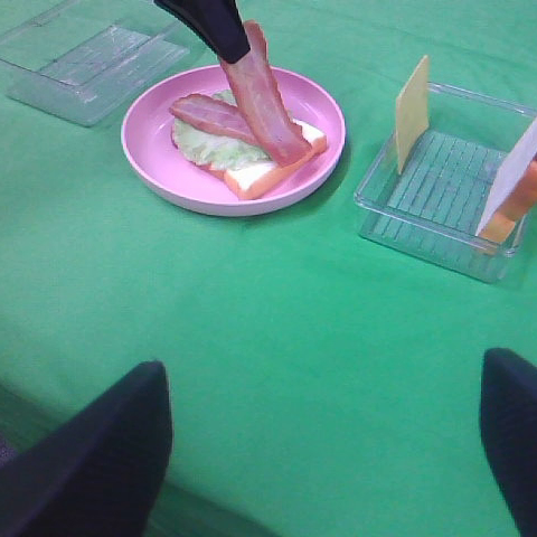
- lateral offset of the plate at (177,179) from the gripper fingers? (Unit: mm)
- Left: 119 millimetres
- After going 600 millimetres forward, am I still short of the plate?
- No
